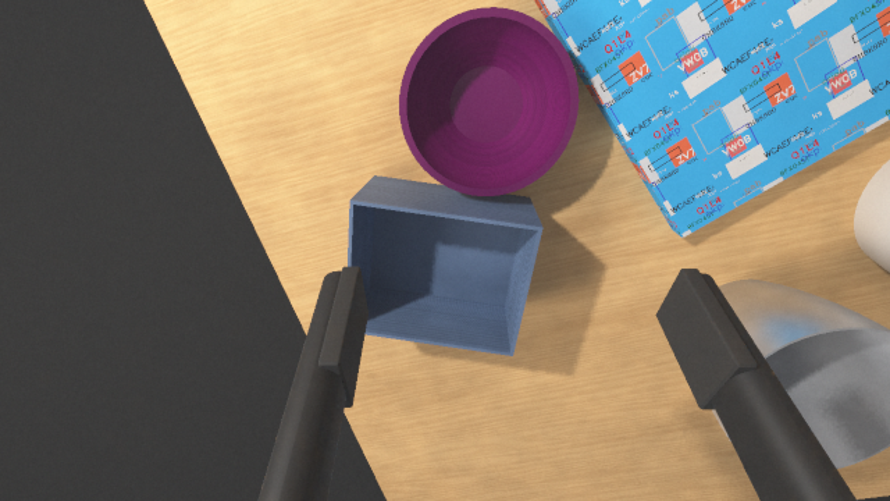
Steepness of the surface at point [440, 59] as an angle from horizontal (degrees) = 55
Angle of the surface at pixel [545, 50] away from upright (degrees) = 26
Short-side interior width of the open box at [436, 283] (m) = 0.091
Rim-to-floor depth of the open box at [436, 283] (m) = 0.065
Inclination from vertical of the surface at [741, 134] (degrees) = 90
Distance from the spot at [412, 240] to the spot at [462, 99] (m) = 0.112
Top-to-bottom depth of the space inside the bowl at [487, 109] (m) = 0.036
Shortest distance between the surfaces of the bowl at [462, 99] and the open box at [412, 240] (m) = 0.006
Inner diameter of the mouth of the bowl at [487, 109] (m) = 0.100
